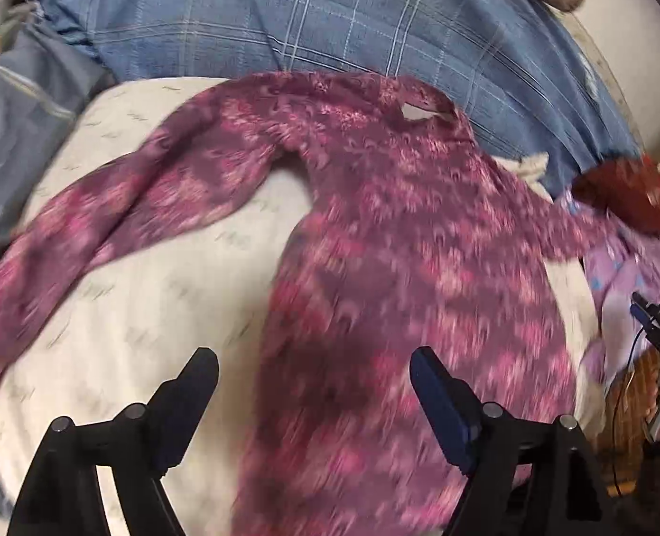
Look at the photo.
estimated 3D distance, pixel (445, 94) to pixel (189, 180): 415 mm
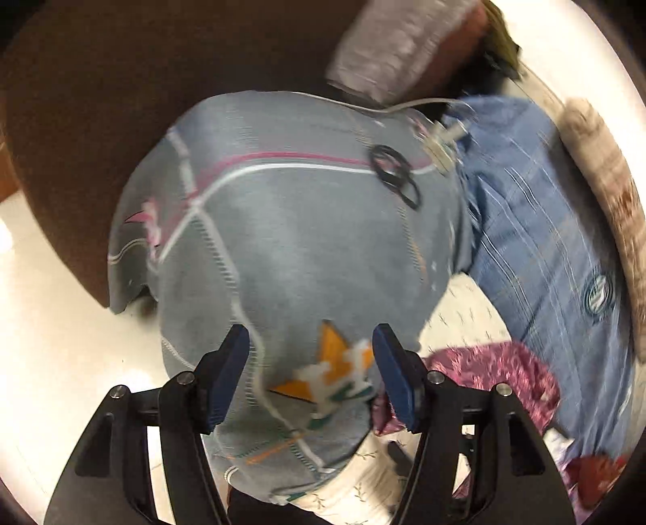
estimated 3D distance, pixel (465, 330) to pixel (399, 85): 392 mm
